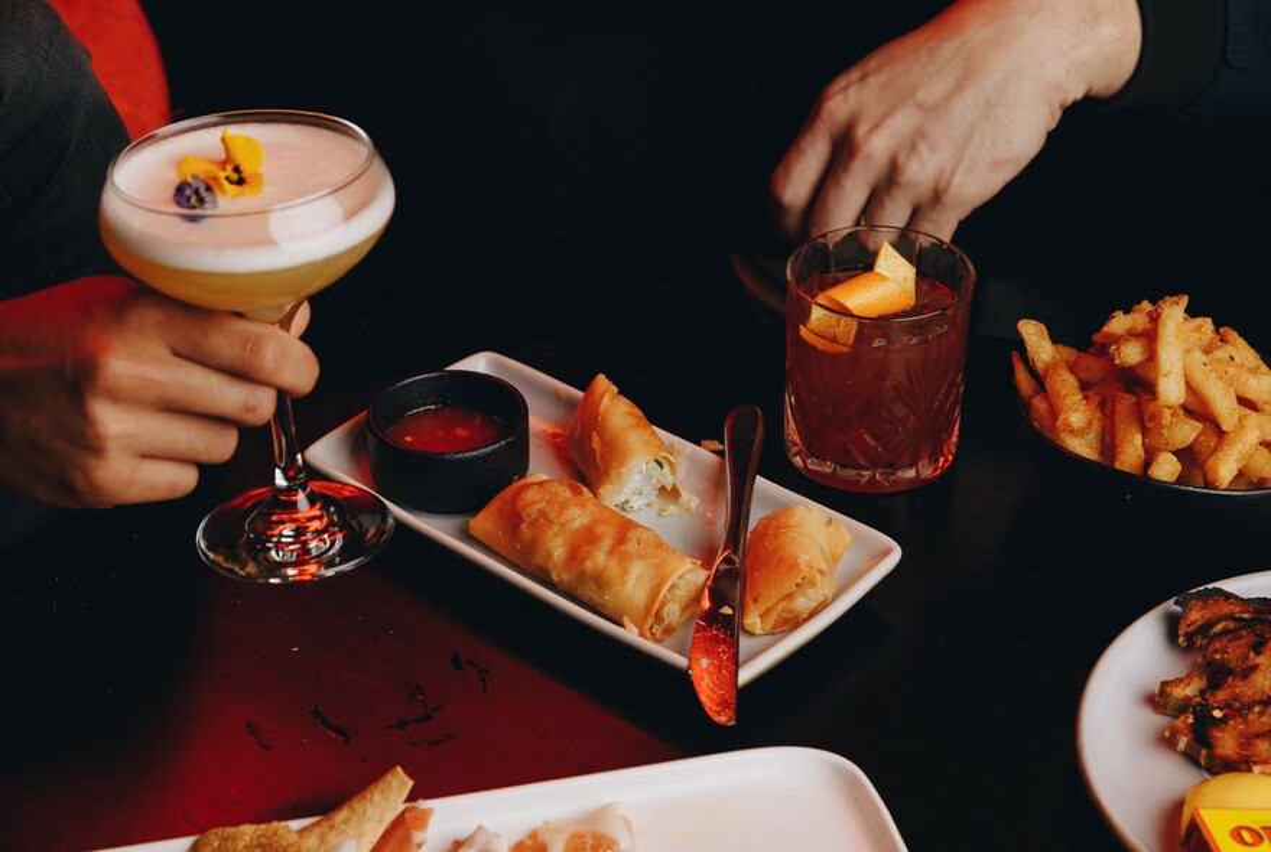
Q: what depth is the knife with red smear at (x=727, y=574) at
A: About 76.0 cm.
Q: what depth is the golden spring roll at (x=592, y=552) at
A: About 76.9 cm.
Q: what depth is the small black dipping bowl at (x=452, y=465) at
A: About 81.0 cm.
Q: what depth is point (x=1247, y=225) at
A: About 107.5 cm.
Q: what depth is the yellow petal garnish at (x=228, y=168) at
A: About 71.5 cm.
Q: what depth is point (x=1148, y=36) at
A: About 95.8 cm.
